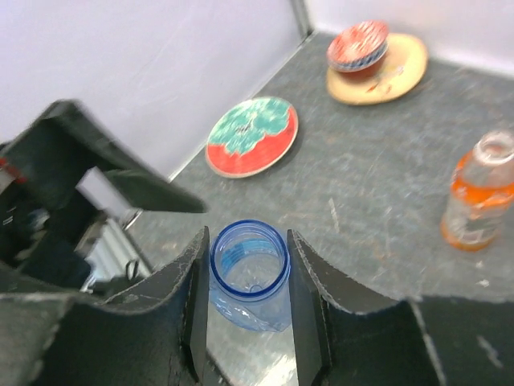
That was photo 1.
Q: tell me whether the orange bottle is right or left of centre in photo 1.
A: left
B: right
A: B
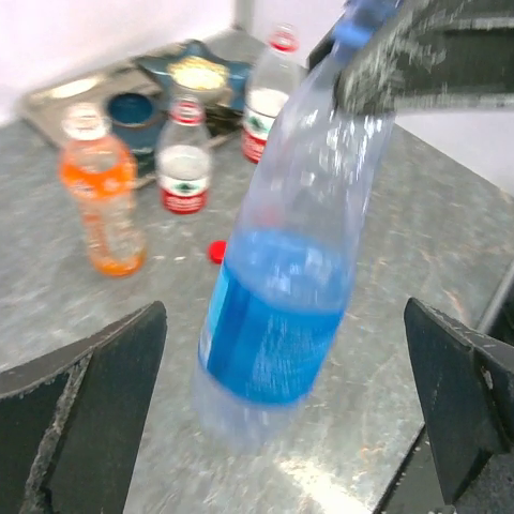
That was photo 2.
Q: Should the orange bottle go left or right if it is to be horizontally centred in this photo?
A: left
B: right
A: B
